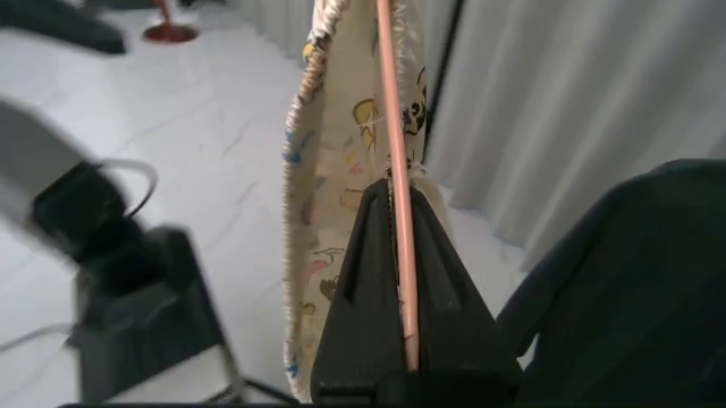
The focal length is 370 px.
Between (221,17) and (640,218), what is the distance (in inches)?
143.71

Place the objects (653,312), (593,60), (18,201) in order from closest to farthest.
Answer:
1. (18,201)
2. (653,312)
3. (593,60)

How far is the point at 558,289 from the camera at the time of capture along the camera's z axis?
0.487 meters

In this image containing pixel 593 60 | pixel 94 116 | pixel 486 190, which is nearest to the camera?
pixel 593 60

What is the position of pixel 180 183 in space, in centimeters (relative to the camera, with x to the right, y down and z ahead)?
(-82.0, -9.9, 165.5)

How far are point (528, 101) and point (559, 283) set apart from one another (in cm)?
100.6

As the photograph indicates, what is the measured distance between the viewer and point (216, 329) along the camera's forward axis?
41.9 centimetres

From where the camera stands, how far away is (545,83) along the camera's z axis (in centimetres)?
121.6

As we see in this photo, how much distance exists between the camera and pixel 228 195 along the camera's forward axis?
5.335ft

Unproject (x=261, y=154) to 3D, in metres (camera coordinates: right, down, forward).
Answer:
(-0.507, -0.256, 1.865)

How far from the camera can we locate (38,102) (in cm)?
203.8

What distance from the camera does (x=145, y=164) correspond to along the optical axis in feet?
5.658

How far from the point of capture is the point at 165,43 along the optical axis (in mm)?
2776

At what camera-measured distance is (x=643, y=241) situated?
413mm

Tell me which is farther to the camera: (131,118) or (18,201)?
(131,118)

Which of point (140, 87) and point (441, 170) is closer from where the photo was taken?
point (441, 170)

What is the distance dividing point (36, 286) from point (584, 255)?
154.8 cm

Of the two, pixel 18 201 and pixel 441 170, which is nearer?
pixel 18 201

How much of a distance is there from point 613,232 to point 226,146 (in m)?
1.806

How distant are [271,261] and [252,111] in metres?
1.134

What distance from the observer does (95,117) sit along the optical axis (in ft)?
6.502

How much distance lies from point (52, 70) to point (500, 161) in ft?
9.154

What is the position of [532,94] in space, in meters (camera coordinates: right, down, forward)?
(0.604, -0.388, 1.275)
